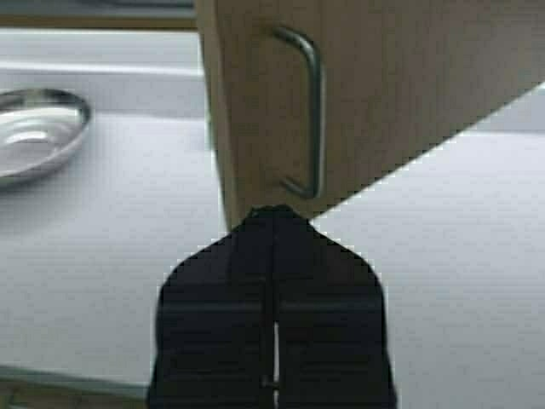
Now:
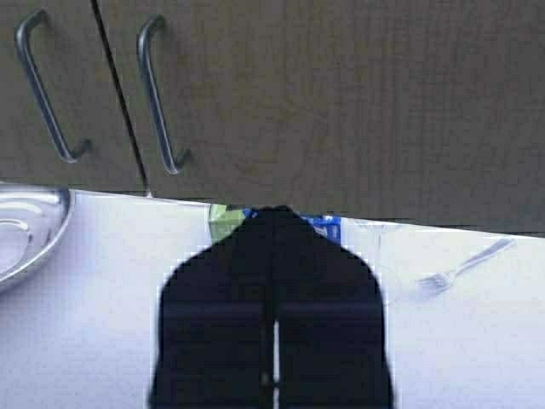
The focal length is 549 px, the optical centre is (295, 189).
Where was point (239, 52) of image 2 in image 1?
out of view
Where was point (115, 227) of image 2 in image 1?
[123, 135]
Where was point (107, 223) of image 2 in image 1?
[116, 132]
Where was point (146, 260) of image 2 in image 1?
[151, 155]
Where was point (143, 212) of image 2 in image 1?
[145, 124]
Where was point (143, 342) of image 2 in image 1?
[155, 205]
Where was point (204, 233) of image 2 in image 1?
[198, 135]
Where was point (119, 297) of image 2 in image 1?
[132, 179]
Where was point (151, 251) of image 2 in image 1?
[155, 149]
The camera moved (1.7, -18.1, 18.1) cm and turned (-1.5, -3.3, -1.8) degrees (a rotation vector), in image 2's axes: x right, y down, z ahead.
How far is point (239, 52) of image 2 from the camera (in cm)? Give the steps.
Same point in image 1: out of view, so can't triangulate
Depth ≈ 30.7 cm
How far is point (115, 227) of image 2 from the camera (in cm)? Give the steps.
Same point in image 1: (123, 135)
Lens distortion: small
Without the rotation = (123, 135) rotated by (1.5, 3.3, 1.8) degrees = (159, 117)
Disparity in y = 117 − 227 = -110 px
Pixels from centre = 117 − 189 = -72 px
Depth = (focal length × move down − pixels from centre × move ahead) / disparity = (549 × (-18.1) − (-72) × 18.1) / (-110) = (-9936.9 − (-1303.2)) / (-110) = -8633.7 / (-110) = 78.5 cm
